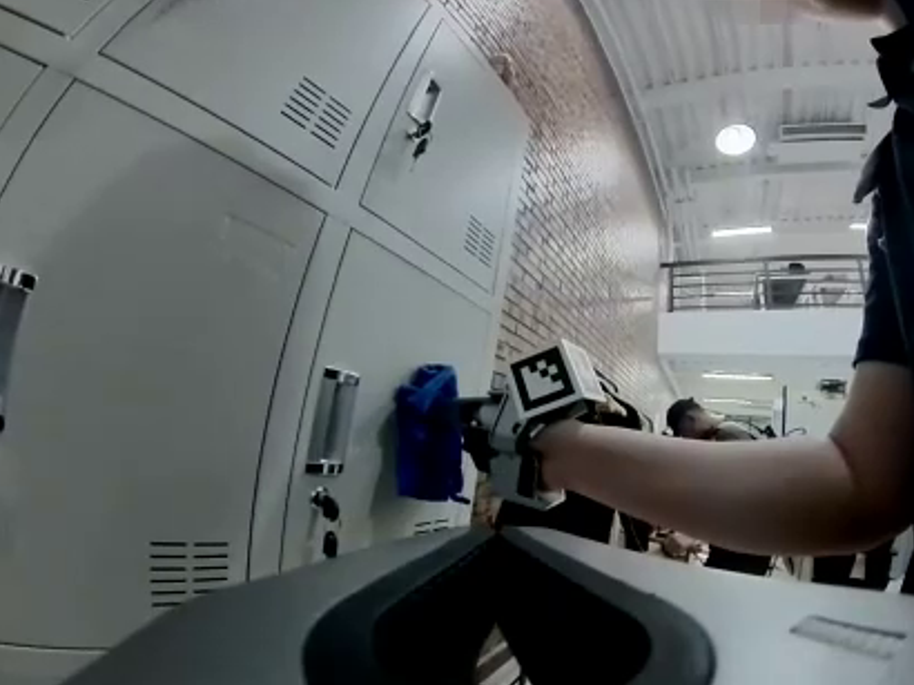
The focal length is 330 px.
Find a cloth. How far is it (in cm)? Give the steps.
Location: (429, 431)
Edges: (428, 364), (428, 500)
Apparent size = 500 − 364 = 136 px
True size ≈ 16.3 cm
Depth = focal length × true size ÷ apparent size = 330 × 16.3 ÷ 136 = 39.6 cm
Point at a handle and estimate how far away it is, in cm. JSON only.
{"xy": [331, 422], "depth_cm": 31.3}
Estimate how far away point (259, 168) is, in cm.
24.0
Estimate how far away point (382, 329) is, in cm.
36.4
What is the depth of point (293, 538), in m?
0.27
